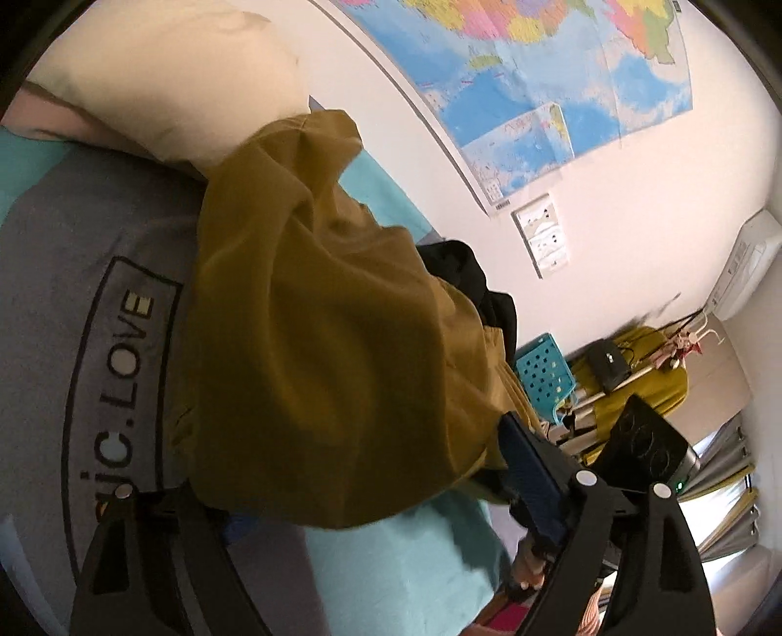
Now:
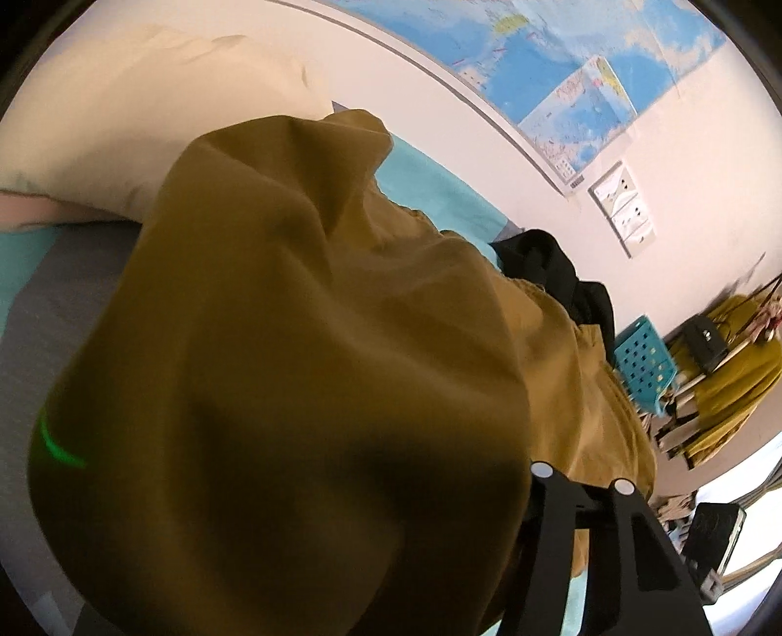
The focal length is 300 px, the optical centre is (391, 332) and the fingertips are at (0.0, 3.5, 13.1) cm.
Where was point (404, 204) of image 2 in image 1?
[354, 197]
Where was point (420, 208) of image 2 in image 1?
[365, 202]
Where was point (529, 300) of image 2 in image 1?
[444, 291]
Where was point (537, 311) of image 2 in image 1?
[450, 302]
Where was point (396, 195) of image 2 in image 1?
[348, 188]
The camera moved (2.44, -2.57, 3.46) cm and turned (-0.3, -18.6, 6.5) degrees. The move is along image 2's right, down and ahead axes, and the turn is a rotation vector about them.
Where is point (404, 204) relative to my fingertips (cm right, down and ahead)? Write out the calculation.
In image 1: (354, 197)
Lens distortion: too large to triangulate
Depth ~ 32.0 cm
Right of the camera ~ 1.5 cm
Down from the camera ~ -14.6 cm
From the fingertips = (right, down, depth) - fingertips = (1.5, -14.6, 32.0) - (0.0, 3.5, 13.1) = (1.5, -18.1, 18.9) cm
Is that point where the fingertips would close? no
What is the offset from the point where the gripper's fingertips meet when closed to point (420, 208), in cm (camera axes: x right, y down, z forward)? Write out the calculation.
In image 1: (365, 202)
Lens distortion: too large to triangulate
Depth ~ 32.9 cm
Right of the camera ~ 3.3 cm
Down from the camera ~ -14.5 cm
From the fingertips = (right, down, depth) - fingertips = (3.3, -14.5, 32.9) - (0.0, 3.5, 13.1) = (3.3, -18.0, 19.8) cm
Is that point where the fingertips would close? no
